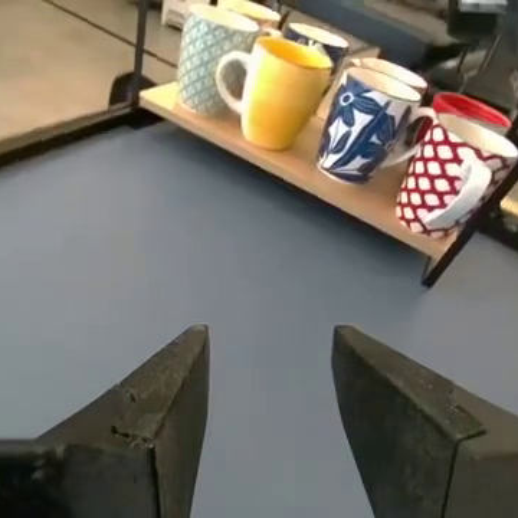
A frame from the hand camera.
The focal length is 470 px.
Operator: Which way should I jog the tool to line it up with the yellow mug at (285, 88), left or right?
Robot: right
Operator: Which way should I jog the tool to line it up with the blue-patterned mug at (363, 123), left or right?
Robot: right
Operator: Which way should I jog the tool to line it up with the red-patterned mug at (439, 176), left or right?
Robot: right
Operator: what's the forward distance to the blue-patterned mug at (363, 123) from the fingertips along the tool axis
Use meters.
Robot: 0.394
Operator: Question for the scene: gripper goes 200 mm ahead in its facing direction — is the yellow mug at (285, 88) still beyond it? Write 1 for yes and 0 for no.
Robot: 1
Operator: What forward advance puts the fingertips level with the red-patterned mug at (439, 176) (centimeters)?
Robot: 33.4
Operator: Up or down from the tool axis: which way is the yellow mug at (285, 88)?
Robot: up
